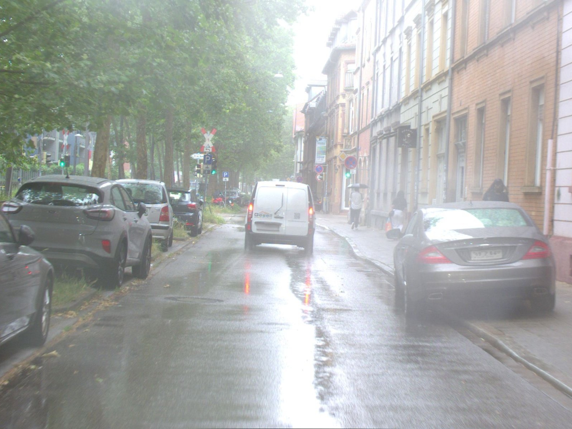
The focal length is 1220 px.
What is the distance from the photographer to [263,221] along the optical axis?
3018cm

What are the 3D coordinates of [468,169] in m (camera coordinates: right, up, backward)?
(4.78, 1.16, -32.01)

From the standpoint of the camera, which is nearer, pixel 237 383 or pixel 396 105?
pixel 237 383

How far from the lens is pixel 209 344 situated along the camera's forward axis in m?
11.8

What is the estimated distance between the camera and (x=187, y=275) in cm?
2048

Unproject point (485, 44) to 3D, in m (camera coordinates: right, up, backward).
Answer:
(4.74, 4.00, -29.08)

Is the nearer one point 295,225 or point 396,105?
point 295,225

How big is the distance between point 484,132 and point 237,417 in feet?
69.6

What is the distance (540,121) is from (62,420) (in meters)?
16.3

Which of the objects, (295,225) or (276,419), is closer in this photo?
(276,419)

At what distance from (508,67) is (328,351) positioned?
614 inches

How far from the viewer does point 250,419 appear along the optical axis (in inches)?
321

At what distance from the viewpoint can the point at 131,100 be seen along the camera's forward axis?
1416 centimetres

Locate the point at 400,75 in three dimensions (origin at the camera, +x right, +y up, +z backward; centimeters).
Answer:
(464, 561, -4978)

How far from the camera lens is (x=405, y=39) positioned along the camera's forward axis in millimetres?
47852

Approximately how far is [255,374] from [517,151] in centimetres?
1650

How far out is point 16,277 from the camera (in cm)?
924

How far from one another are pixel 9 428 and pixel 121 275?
926cm

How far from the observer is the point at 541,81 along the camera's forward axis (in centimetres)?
2272

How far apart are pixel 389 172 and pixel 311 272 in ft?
75.1

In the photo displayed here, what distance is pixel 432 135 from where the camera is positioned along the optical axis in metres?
38.0

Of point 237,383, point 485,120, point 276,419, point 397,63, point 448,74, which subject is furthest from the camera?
point 397,63

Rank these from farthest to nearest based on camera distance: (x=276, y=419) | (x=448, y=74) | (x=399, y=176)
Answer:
(x=399, y=176) > (x=448, y=74) > (x=276, y=419)
